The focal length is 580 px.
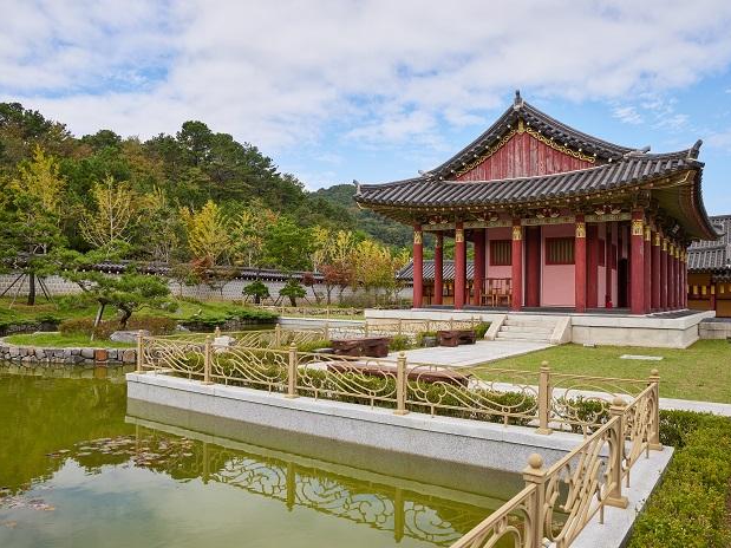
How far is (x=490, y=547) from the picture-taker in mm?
3064

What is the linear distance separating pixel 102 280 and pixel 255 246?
30472mm

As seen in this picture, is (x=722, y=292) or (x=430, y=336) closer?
(x=430, y=336)

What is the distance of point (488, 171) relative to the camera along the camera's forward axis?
23.3 meters

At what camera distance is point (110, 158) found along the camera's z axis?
52.5 m

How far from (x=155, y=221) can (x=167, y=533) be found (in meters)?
41.2

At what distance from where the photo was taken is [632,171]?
60.5ft

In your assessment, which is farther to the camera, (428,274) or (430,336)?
(428,274)

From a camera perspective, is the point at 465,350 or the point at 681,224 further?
the point at 681,224

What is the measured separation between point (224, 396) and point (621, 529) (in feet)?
23.9

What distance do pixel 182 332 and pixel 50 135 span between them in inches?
1534

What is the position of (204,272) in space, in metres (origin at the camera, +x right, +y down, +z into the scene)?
(-11.53, -0.13, 41.09)

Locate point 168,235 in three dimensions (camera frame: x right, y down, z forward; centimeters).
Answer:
(-1508, -293, 4371)

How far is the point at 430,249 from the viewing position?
68791 millimetres

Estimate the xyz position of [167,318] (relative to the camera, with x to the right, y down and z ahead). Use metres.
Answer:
(-8.79, 1.96, 25.33)

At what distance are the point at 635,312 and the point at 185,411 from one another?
14.9 m

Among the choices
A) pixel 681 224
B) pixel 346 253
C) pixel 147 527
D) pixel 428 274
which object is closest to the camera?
pixel 147 527

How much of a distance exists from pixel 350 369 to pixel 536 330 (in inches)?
449

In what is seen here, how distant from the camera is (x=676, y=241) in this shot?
27.2 metres

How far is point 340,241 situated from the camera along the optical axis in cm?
5571

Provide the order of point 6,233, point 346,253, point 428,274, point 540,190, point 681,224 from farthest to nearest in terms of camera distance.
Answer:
point 346,253, point 428,274, point 6,233, point 681,224, point 540,190

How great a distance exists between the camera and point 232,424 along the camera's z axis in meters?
10.1

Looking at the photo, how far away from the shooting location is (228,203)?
5733 cm
